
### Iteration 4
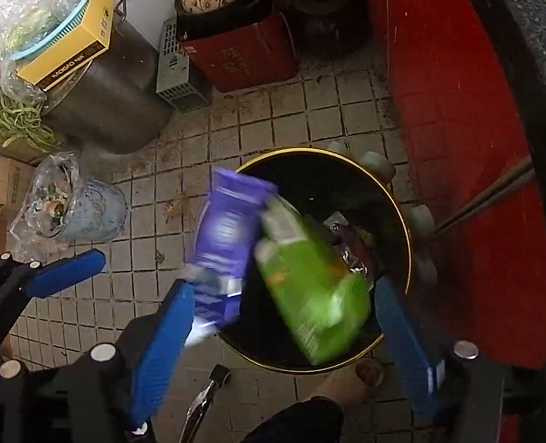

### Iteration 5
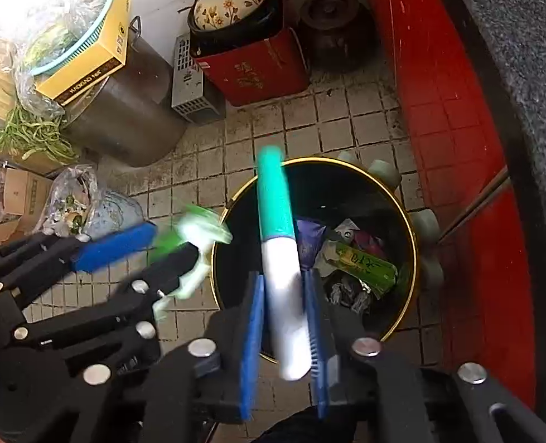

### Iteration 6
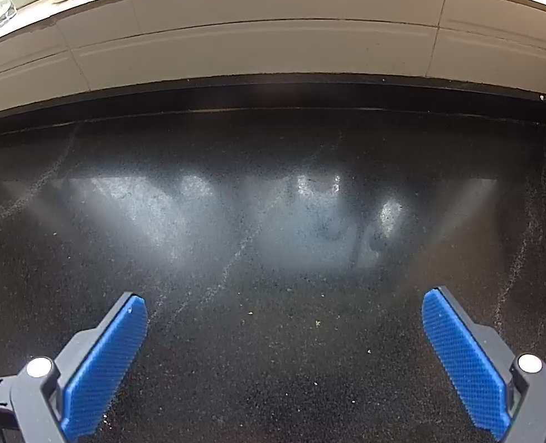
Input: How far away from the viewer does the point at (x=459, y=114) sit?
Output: 376 millimetres
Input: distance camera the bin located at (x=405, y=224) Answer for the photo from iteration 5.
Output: 348 millimetres
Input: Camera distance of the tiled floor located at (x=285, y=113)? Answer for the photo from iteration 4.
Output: 942 millimetres
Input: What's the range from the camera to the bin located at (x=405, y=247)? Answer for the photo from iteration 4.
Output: 331 millimetres
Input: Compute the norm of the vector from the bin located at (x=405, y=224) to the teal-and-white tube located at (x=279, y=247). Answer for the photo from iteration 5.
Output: 254 millimetres
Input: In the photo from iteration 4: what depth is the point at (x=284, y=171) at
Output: 424 millimetres
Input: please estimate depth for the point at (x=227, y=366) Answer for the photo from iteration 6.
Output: 272 millimetres
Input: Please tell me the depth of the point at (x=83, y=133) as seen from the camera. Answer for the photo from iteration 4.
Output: 887 millimetres
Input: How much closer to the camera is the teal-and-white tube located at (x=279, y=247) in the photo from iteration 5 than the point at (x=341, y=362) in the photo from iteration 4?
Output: 199 millimetres
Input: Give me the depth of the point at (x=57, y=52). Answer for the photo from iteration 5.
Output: 628 millimetres
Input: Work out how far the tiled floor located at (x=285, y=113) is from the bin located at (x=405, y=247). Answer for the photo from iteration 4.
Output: 703 millimetres
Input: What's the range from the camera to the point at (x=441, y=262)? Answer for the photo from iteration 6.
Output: 295 millimetres
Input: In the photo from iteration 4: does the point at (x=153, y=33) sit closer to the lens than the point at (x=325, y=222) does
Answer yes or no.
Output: no
